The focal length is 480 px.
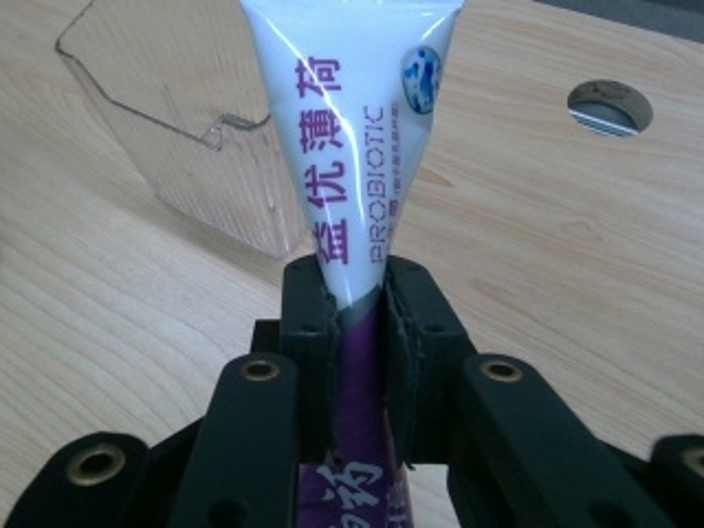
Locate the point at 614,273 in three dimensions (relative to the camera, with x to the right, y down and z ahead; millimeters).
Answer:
(136, 5, 261)

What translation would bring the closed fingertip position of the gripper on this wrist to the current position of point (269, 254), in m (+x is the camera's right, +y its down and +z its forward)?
(-0.045, -0.012, 0.151)

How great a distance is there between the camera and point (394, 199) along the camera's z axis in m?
0.085

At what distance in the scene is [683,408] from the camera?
0.748ft

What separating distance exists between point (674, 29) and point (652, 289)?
129.5 centimetres

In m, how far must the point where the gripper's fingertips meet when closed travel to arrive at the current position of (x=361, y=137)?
0.043

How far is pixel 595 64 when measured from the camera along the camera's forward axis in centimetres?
33.6

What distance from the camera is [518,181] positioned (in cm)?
29.0

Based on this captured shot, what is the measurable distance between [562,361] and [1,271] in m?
0.307

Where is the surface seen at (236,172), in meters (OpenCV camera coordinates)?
(-0.049, -0.038, 0.197)

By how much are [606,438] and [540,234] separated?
4.22 inches

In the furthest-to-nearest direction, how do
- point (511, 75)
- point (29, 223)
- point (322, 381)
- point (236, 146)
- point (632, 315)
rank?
point (511, 75) → point (29, 223) → point (632, 315) → point (236, 146) → point (322, 381)

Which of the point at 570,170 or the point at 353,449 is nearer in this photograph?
the point at 353,449

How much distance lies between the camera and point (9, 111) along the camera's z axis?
319mm

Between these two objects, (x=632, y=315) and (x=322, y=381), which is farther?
(x=632, y=315)

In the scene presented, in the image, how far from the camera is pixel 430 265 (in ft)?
0.862

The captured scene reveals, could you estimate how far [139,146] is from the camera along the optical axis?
0.224 meters

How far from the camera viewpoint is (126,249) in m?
0.266

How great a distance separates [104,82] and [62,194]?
0.101m

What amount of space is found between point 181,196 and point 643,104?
29.2 centimetres

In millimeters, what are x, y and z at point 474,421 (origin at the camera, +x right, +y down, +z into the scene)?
(17, 22, 68)

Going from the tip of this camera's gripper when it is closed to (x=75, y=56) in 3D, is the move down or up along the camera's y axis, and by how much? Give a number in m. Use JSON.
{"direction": "up", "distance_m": 0.098}

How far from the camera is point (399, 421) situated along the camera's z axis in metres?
0.085

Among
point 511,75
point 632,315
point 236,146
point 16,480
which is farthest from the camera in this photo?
point 511,75

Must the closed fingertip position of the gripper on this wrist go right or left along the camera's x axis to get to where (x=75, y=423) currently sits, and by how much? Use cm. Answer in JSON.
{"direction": "left", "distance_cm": 13.2}

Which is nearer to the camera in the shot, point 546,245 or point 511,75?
point 546,245

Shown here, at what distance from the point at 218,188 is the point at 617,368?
20.6 centimetres
